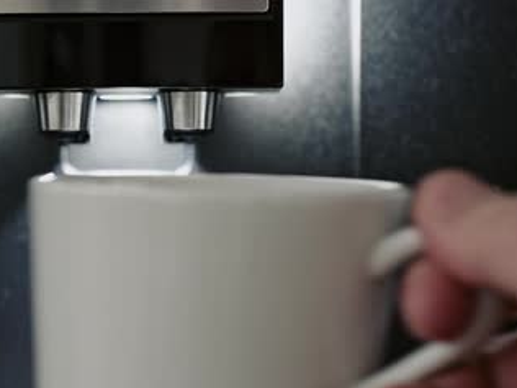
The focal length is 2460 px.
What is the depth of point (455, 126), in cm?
73.6
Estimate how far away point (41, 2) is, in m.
0.700
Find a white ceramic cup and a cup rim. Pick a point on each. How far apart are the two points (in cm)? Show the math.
White ceramic cup: at (216, 329), depth ≈ 52.5 cm
Cup rim: at (218, 184), depth ≈ 59.8 cm
Offset across the image ≈ 3.4 cm
Depth offset = 59.8 − 52.5 = 7.3 cm
Distance = √(offset across the image² + depth offset²) = √(3.4² + 7.3²) = 8.1 cm
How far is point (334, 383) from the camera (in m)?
0.534
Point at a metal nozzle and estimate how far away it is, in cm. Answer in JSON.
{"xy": [188, 113], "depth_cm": 70.5}
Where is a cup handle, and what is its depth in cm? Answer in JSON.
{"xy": [432, 351], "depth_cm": 51.2}
